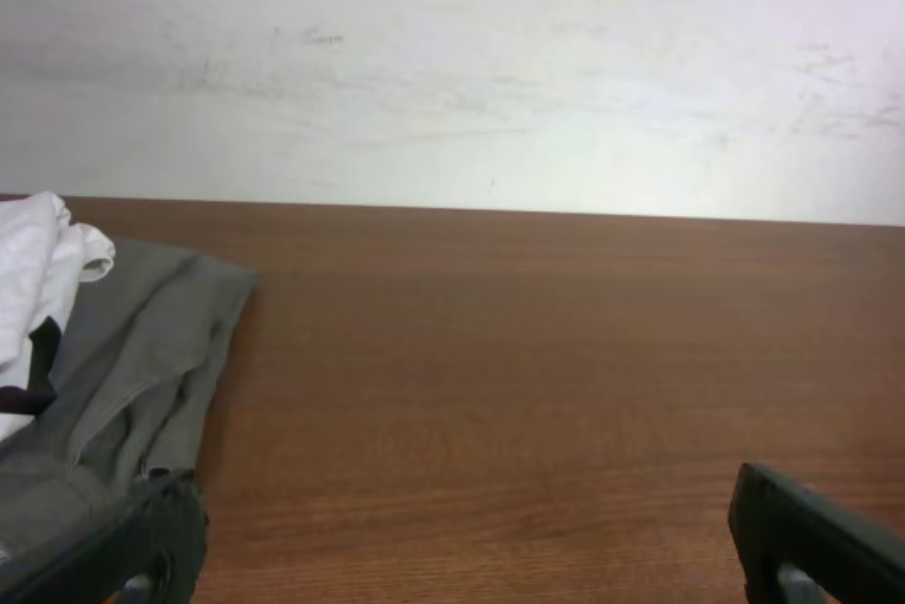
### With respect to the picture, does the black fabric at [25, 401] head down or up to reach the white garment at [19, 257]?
Up

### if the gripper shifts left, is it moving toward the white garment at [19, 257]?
Yes

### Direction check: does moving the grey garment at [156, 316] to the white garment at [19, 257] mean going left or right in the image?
Left

